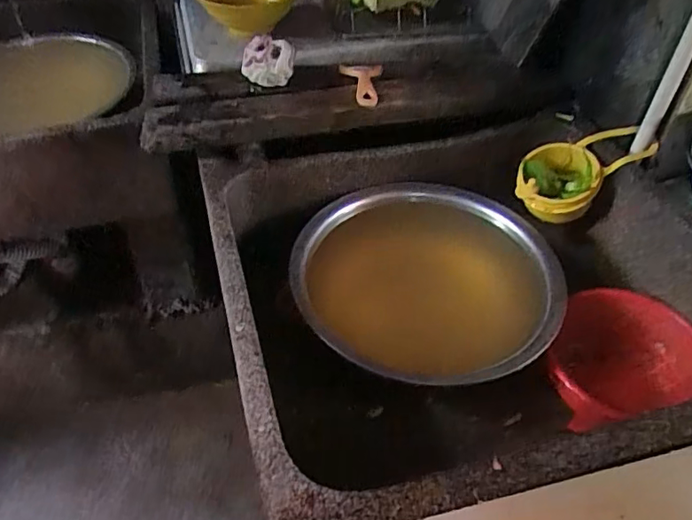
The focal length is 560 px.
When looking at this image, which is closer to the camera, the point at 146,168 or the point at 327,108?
the point at 327,108

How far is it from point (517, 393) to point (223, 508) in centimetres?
85.4

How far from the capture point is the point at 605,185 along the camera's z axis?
837 millimetres

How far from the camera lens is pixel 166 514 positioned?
1250mm

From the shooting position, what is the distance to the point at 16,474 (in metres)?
1.21

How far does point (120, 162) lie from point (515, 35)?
2.219ft

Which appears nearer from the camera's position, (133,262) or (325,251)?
(325,251)

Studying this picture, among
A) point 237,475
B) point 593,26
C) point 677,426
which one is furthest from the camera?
point 237,475

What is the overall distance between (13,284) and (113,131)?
0.53 meters

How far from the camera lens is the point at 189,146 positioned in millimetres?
740

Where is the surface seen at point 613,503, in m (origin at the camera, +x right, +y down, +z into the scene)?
(0.202, 0.184, 0.427)

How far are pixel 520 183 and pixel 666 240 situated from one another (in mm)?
198

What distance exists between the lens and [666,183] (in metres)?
0.81

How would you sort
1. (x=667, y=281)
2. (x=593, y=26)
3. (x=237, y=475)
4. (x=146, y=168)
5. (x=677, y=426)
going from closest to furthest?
(x=677, y=426)
(x=667, y=281)
(x=593, y=26)
(x=146, y=168)
(x=237, y=475)

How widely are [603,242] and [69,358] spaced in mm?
1127

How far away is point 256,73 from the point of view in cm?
80.4

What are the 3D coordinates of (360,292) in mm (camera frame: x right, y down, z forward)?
(20, 47, 811)

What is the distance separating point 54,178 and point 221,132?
36.4cm

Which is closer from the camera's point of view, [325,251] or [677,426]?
[677,426]

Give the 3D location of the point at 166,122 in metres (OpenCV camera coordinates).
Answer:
(-0.239, -0.182, 0.732)

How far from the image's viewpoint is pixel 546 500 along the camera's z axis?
424mm

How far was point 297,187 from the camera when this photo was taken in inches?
31.45

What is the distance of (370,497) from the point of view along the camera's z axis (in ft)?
1.44
